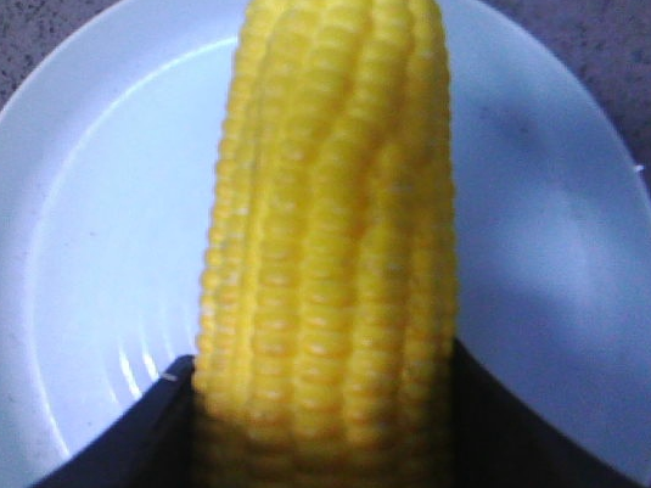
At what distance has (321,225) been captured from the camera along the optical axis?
0.090m

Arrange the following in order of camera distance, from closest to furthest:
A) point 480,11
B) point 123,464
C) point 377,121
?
point 123,464 → point 377,121 → point 480,11

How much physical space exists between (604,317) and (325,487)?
3.74 inches

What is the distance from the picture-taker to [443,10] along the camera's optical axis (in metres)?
0.154

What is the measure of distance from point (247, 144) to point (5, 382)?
11.2cm

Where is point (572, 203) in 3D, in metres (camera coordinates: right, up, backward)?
(0.062, 0.010, -0.153)

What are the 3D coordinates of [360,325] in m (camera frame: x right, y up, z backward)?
(0.005, -0.012, -0.089)

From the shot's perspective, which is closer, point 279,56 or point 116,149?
point 279,56

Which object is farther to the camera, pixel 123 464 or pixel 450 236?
pixel 450 236

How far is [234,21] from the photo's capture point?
0.168 meters

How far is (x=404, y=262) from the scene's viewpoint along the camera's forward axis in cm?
9.3

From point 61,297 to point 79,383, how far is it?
0.083 feet

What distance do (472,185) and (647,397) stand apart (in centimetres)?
6.5

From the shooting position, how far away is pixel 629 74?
16.5 centimetres

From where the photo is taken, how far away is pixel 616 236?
14.7 cm

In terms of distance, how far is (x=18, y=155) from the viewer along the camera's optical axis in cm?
16.7

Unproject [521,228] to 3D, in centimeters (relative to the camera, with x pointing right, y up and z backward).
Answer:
(5.1, 0.4, -15.8)

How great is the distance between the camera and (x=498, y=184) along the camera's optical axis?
0.160 meters

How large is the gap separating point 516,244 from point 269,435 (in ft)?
0.313

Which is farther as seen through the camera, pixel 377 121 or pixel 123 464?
pixel 377 121

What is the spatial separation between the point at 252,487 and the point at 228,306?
3.1cm

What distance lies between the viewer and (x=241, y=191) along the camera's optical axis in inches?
3.88

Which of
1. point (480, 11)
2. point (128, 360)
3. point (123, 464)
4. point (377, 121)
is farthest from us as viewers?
point (128, 360)
